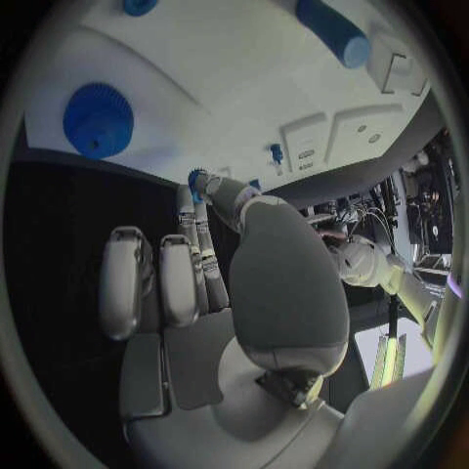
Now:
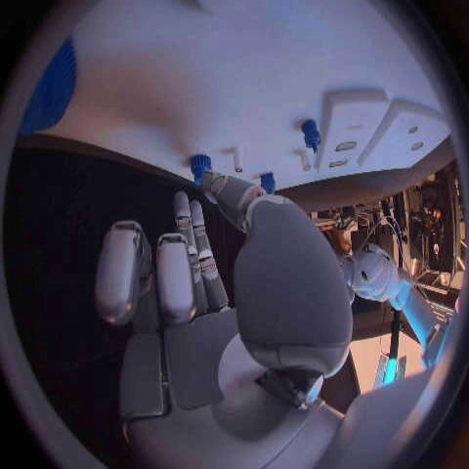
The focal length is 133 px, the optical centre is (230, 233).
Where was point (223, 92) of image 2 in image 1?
[217, 139]
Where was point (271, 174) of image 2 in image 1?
[256, 180]
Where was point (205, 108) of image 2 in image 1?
[207, 148]
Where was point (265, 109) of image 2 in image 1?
[243, 144]
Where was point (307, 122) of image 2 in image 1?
[273, 145]
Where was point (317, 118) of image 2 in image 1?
[279, 142]
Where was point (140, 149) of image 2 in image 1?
[164, 172]
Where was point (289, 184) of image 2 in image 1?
[274, 186]
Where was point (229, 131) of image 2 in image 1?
[222, 158]
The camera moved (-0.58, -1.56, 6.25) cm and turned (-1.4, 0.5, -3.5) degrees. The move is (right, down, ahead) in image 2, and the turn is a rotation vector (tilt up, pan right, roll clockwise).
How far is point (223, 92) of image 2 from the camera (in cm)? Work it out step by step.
In image 1: (217, 139)
Lens distortion: too large to triangulate
Depth by eye ≈ 6.2 cm
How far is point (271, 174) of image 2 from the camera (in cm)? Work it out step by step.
In image 1: (256, 180)
Lens distortion: too large to triangulate
Depth by eye ≈ 17.1 cm
